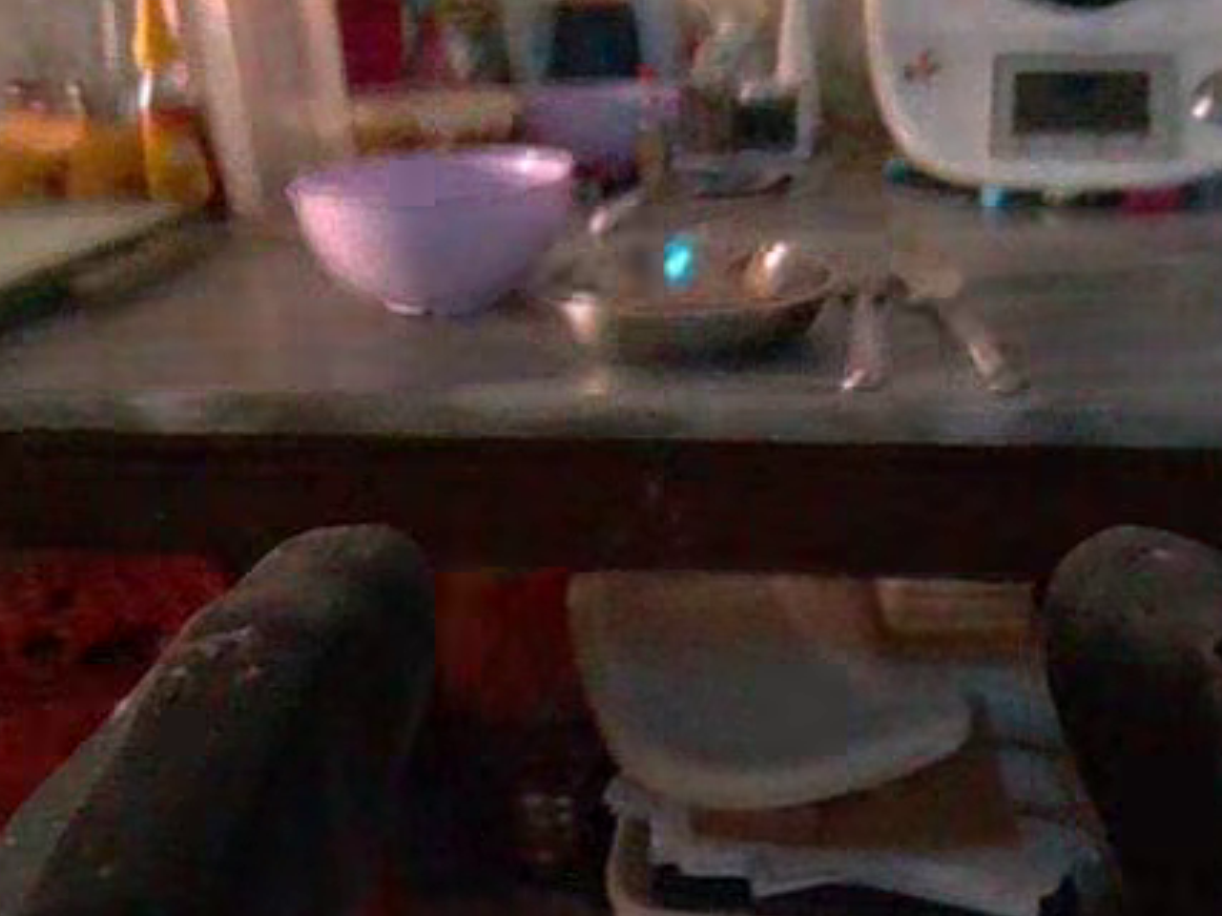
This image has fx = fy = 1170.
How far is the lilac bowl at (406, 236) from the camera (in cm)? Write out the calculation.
Real span ≈ 12.9 cm
Edges: (311, 245), (568, 223)
Span in pixels = √((568 − 311)² + (245 − 223)²) = 258 px
Distance = focal length × real span ÷ span in pixels = 1170 × 12.9 ÷ 258 = 58.5 cm
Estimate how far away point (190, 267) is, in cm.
71.1
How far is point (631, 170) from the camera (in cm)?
90.1
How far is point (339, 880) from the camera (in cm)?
7.7
